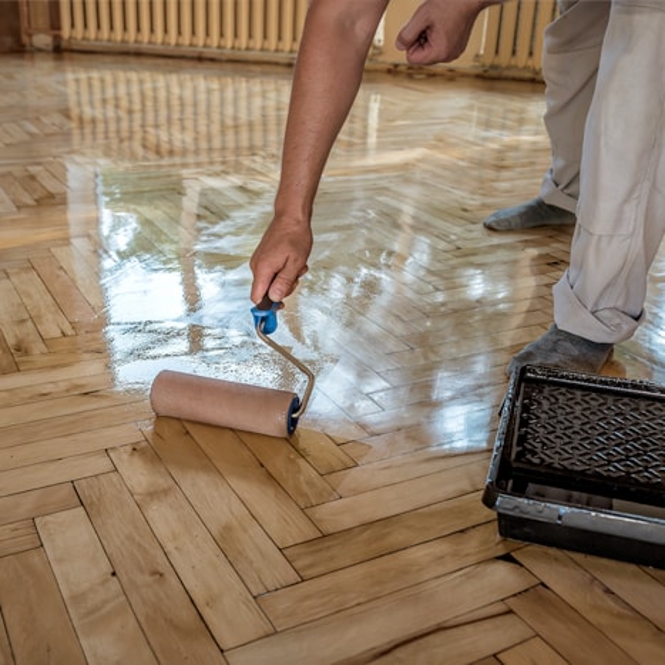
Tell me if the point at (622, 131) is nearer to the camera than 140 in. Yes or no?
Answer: Yes
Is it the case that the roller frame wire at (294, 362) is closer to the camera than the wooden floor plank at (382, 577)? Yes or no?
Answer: No
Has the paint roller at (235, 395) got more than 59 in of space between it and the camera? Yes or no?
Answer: Yes
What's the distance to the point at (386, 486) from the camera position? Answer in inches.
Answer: 86.1 in
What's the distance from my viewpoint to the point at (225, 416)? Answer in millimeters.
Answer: 2281 mm
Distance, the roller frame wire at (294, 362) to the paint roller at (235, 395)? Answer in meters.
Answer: 0.110 m
